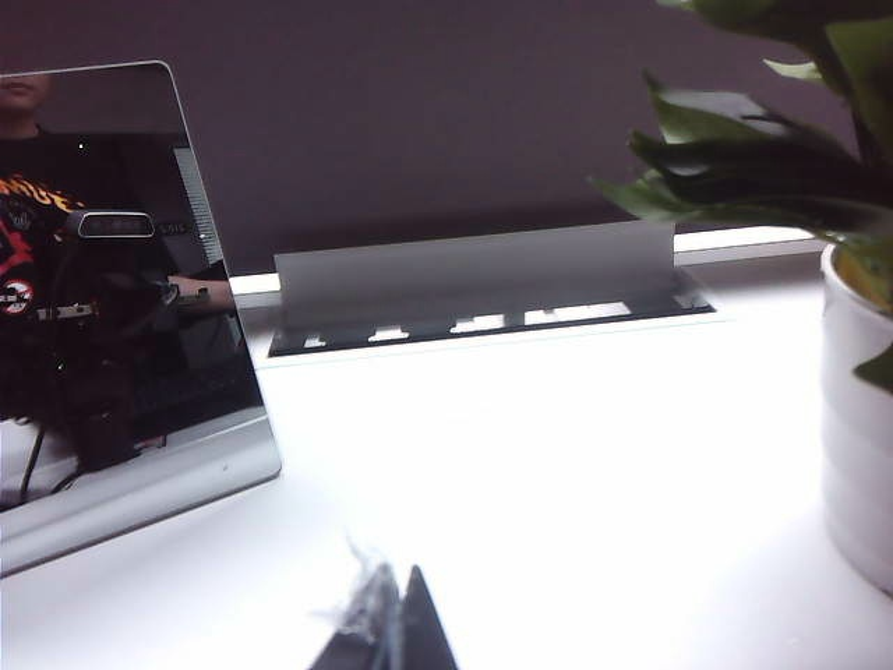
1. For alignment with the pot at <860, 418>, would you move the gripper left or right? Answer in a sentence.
The pot at <860, 418> lies to the gripper's right.
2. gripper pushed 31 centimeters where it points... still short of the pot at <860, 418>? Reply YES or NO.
NO
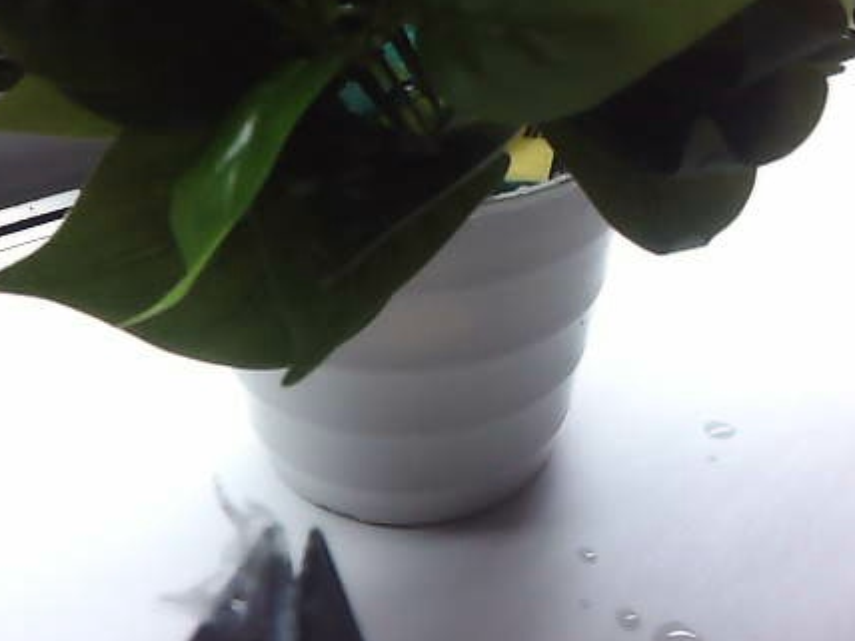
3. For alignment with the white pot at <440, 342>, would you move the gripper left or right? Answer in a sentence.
The white pot lies to the gripper's right.
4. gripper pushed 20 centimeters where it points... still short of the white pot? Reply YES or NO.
NO
